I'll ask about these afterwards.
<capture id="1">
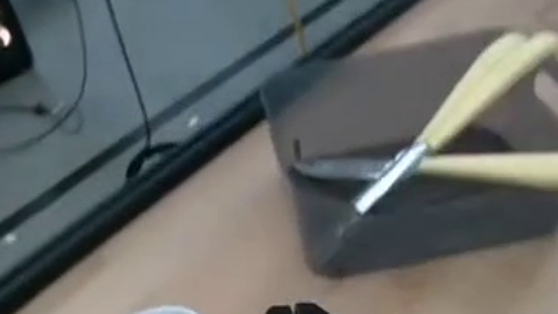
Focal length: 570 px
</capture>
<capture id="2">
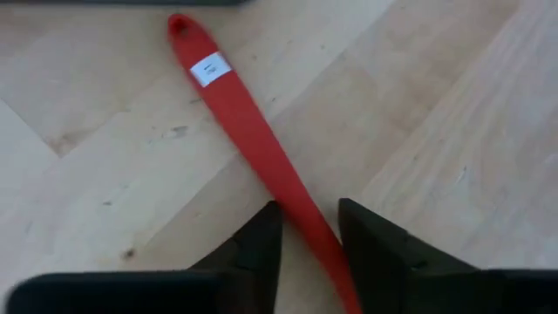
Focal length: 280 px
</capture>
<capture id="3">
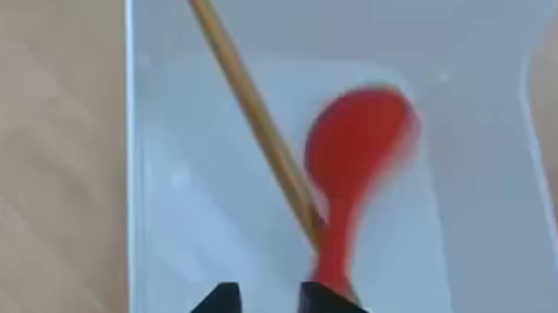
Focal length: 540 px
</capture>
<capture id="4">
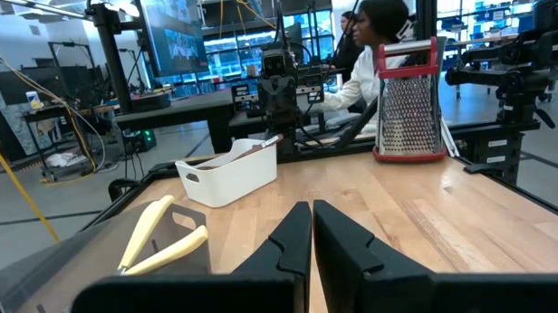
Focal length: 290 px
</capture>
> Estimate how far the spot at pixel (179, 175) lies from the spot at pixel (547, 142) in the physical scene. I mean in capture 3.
roughly 18.6 centimeters
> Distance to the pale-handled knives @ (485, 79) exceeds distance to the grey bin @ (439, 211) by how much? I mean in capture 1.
roughly 6.4 centimeters
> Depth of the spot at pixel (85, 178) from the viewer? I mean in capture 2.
roughly 10.4 centimeters
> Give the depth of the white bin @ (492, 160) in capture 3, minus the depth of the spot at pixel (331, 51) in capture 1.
-34.4 centimeters
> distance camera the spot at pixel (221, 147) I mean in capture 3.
roughly 22.8 centimeters
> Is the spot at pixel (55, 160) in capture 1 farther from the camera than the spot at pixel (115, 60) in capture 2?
yes
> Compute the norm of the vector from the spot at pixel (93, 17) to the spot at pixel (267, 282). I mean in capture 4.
roughly 131.5 centimeters
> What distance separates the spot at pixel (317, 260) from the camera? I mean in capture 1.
roughly 36.1 centimeters
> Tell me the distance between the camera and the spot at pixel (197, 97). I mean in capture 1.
roughly 213.6 centimeters
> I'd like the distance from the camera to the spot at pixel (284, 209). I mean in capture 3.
roughly 22.2 centimeters
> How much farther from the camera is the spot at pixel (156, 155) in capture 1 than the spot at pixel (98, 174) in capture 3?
122.7 centimeters
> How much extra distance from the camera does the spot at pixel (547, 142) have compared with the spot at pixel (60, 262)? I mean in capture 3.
roughly 8.9 centimeters
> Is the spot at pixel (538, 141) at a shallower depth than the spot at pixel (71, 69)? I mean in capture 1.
yes
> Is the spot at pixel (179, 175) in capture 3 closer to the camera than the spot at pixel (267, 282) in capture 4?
no
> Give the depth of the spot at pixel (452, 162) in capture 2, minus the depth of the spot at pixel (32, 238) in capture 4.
-237.4 centimeters
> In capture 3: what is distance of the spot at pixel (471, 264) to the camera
roughly 21.9 centimeters
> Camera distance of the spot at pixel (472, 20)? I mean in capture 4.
roughly 392.9 centimeters
